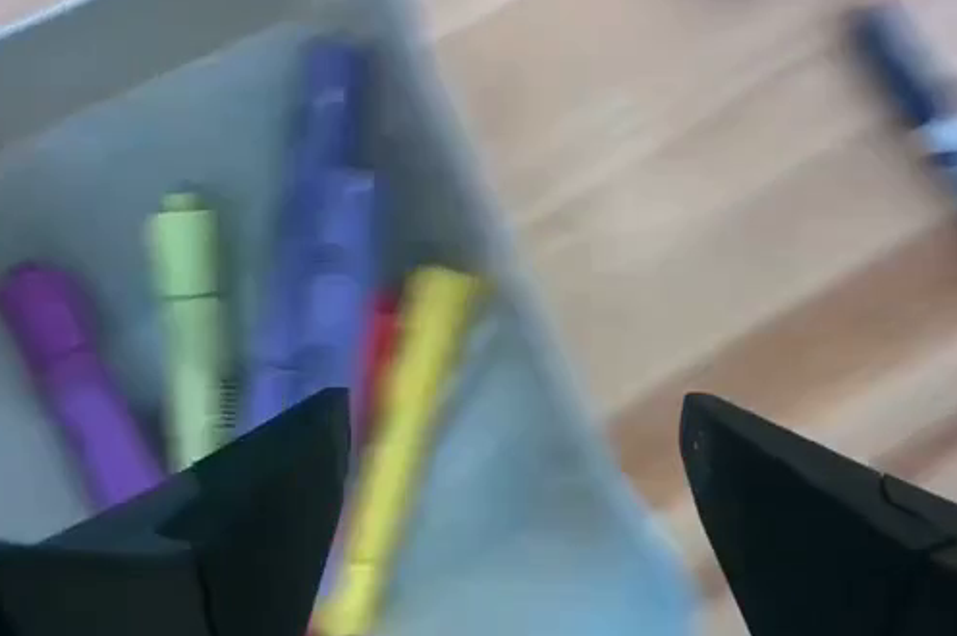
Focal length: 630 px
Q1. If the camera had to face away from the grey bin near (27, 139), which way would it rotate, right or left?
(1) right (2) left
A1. 1

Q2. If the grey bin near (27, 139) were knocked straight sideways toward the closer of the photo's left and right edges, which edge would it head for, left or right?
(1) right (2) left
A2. 2

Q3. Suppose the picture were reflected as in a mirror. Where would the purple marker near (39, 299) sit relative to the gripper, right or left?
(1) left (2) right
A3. 2

